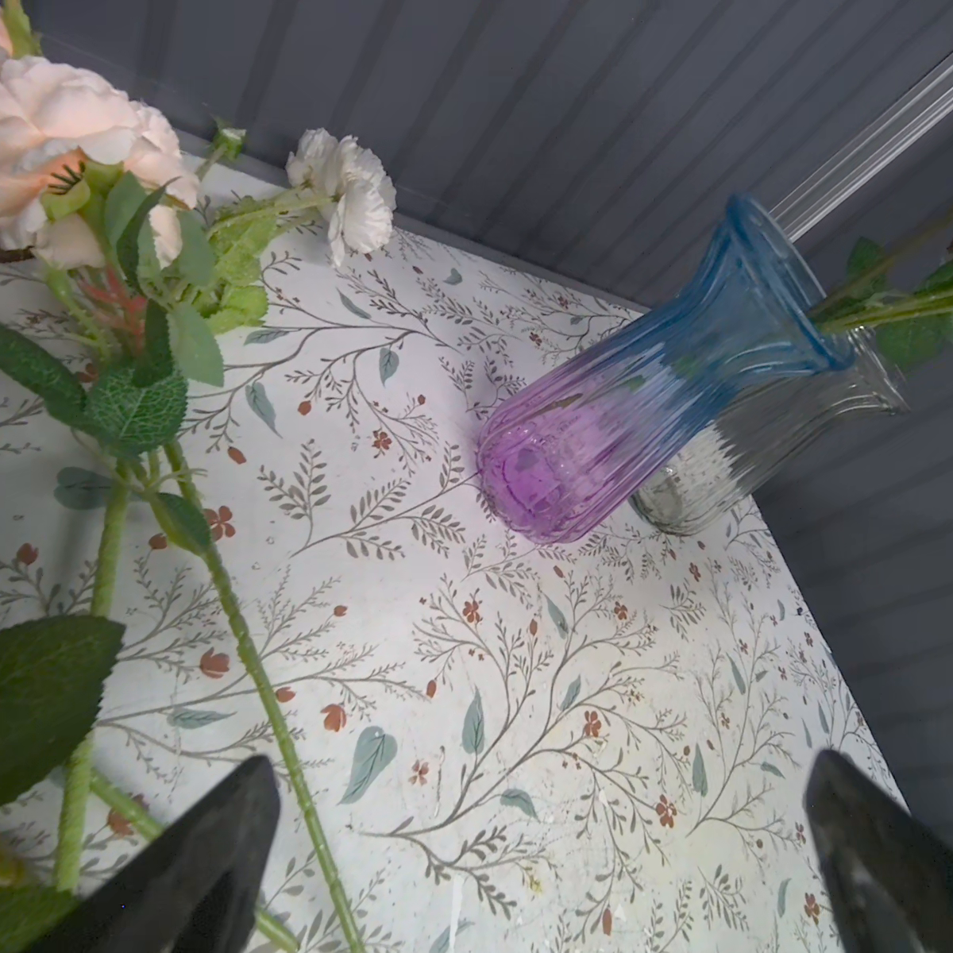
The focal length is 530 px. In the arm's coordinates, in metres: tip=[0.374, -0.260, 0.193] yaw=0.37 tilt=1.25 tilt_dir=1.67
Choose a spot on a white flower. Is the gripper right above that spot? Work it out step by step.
White flower: pixel (33, 121)
Spot straight below the gripper: (239, 874)
Error right in the picture ≈ -0.161 m
Error up in the picture ≈ 0.199 m
Picture right, in the arm's axes = (cos(yaw), sin(yaw)) = (cos(0.37), sin(0.37)) = (0.932, 0.362)
Picture up, in the arm's axes = (-sin(yaw), cos(yaw)) = (-0.362, 0.932)
Move = error right × picture right + error up × picture up = -0.161 × (0.932, 0.362) + 0.199 × (-0.362, 0.932) = (-0.222, 0.127) m
Target = tip + move = (0.374, -0.260) + (-0.222, 0.127) = (0.152, -0.133) m
Length of the move = √((-0.222)² + 0.127²) = 0.256 m
Lined up (within 0.02 m)? 0.256 ≥ 0.02, so no
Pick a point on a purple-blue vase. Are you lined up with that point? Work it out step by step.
Purple-blue vase: pixel (637, 382)
Spot straight below the gripper: (239, 874)
Error right in the picture ≈ 0.100 m
Error up in the picture ≈ 0.200 m
Picture right, in the arm's axes = (cos(yaw), sin(yaw)) = (cos(0.37), sin(0.37)) = (0.932, 0.362)
Picture up, in the arm's axes = (-sin(yaw), cos(yaw)) = (-0.362, 0.932)
Move = error right × picture right + error up × picture up = 0.100 × (0.932, 0.362) + 0.200 × (-0.362, 0.932) = (0.021, 0.223) m
Target = tip + move = (0.374, -0.260) + (0.021, 0.223) = (0.395, -0.037) m
Length of the move = √(0.021² + 0.223²) = 0.224 m
Lined up (within 0.02 m)? 0.224 ≥ 0.02, so no
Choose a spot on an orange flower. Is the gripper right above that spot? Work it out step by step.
Orange flower: pixel (214, 663)
Spot straight below the gripper: (239, 874)
Error right in the picture ≈ -0.033 m
Error up in the picture ≈ 0.067 m
Picture right, in the arm's axes = (cos(yaw), sin(yaw)) = (cos(0.37), sin(0.37)) = (0.932, 0.362)
Picture up, in the arm's axes = (-sin(yaw), cos(yaw)) = (-0.362, 0.932)
Move = error right × picture right + error up × picture up = -0.033 × (0.932, 0.362) + 0.067 × (-0.362, 0.932) = (-0.055, 0.050) m
Target = tip + move = (0.374, -0.260) + (-0.055, 0.050) = (0.319, -0.210) m
Length of the move = √((-0.055)² + 0.050²) = 0.074 m
Lined up (within 0.02 m)? 0.074 ≥ 0.02, so no
